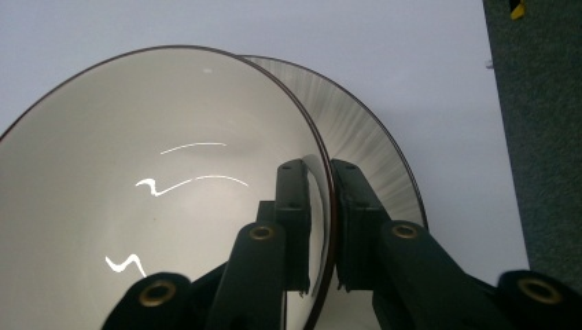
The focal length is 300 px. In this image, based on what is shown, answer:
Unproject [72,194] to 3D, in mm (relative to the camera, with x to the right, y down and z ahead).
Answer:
(-95, 13, 129)

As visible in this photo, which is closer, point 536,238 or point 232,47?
point 232,47

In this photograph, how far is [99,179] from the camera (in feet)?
0.459

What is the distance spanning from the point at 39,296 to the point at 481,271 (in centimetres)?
17.9

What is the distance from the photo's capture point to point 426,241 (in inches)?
2.56

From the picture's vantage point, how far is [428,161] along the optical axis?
152 millimetres

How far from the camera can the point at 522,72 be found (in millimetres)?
1067

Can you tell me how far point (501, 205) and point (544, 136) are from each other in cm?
111.8

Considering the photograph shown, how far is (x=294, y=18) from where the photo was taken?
0.640 ft

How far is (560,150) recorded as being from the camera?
95.0 centimetres

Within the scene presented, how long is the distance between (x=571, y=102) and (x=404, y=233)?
52.23 inches

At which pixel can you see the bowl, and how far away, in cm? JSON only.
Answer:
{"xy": [170, 206], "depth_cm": 16.1}

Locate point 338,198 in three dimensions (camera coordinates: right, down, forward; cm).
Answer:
(1.3, 0.9, 8.3)

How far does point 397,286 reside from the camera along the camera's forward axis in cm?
5.8

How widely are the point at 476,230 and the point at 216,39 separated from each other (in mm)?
189

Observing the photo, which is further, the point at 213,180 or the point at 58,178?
the point at 213,180

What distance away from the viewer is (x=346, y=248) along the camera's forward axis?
0.075 metres

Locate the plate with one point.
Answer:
(374, 147)

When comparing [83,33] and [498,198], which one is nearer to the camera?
[498,198]
